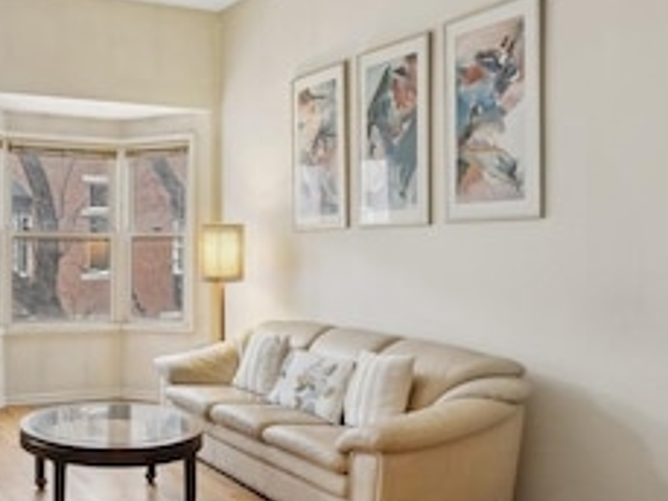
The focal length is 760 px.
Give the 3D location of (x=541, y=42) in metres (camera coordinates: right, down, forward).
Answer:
(0.88, -0.97, 4.03)

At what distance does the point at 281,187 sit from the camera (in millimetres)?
5714

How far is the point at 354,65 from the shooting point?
5015 mm

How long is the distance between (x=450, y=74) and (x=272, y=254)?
77.9 inches

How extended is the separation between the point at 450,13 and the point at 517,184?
1041 mm

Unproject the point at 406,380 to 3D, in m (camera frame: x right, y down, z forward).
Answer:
(0.30, 0.64, 4.05)

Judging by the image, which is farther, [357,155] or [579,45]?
[357,155]

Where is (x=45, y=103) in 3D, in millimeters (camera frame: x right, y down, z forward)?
(-2253, -1176, 5638)

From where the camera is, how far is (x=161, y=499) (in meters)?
3.94

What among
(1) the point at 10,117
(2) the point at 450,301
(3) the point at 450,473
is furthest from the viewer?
(1) the point at 10,117

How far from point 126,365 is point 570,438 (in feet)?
12.4

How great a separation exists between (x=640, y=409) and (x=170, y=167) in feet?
13.5

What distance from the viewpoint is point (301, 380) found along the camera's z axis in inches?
177

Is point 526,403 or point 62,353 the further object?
point 62,353

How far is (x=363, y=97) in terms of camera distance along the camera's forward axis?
4.96m

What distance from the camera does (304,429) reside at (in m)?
3.86

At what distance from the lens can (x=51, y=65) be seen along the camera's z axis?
547 centimetres

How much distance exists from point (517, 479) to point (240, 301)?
2.63 meters

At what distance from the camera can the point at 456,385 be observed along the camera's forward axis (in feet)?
13.1

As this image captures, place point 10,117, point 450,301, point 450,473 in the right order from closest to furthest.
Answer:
point 450,473
point 450,301
point 10,117

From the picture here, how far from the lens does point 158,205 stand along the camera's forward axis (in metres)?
6.54

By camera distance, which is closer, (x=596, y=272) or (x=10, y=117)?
(x=596, y=272)

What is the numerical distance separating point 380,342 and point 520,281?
0.84m
